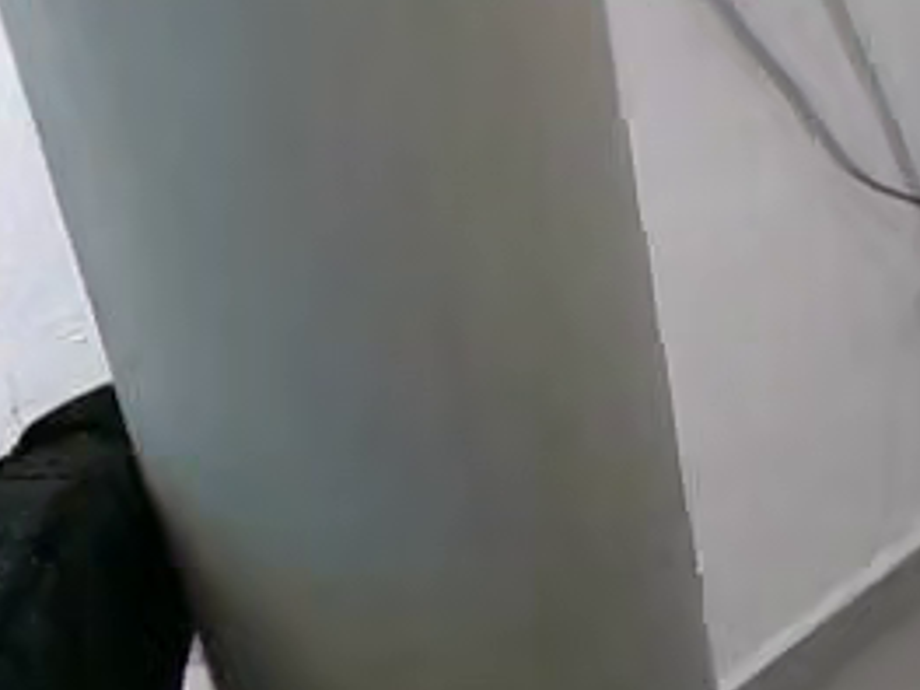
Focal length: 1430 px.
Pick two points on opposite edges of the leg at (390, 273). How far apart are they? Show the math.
Physical size ≈ 3.2 cm
Edge pixels: (98, 319), (641, 235)
Apparent size = sqrt((641 - 98)^2 + (319 - 235)^2) = 549 px
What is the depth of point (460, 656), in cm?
8.0
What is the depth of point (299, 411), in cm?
7.6
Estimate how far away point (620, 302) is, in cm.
8.6
